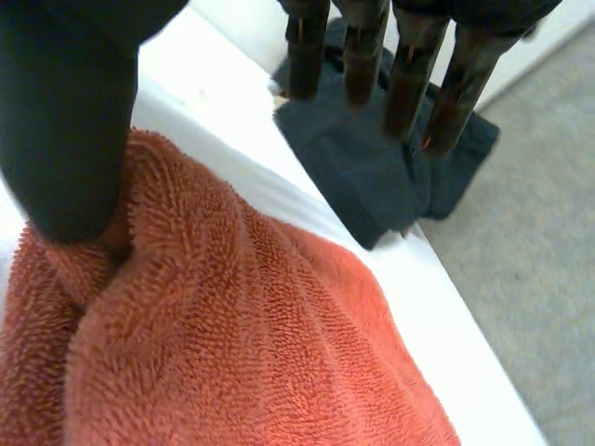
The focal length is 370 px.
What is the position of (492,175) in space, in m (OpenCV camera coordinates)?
(0.398, -0.090, 0.731)

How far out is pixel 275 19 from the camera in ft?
1.913

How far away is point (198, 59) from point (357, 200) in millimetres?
265

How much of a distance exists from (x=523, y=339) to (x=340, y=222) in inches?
15.44

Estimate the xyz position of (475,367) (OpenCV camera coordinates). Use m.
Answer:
(0.239, 0.195, 0.479)

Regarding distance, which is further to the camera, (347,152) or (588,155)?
(588,155)

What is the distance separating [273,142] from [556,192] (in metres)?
0.518

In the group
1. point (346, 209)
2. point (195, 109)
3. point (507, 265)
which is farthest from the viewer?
point (507, 265)

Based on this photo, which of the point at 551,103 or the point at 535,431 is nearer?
the point at 535,431

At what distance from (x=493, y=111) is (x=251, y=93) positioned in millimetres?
568

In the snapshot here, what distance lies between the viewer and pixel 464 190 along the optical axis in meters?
0.644

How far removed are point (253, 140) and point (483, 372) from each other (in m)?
0.434

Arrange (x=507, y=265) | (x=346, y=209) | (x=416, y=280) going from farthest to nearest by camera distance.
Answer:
(x=507, y=265) > (x=416, y=280) > (x=346, y=209)

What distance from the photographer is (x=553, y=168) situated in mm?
652

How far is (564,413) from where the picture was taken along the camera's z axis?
0.513 meters

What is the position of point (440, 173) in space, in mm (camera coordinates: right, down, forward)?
(240, -77, 602)

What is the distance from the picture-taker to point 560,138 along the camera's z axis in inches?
26.16

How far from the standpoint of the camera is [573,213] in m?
0.602

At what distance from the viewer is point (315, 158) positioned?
17.98 inches

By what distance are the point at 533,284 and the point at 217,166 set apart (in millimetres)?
564

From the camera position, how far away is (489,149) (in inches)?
23.75

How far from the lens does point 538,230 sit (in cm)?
62.9

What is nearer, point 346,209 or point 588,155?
point 346,209
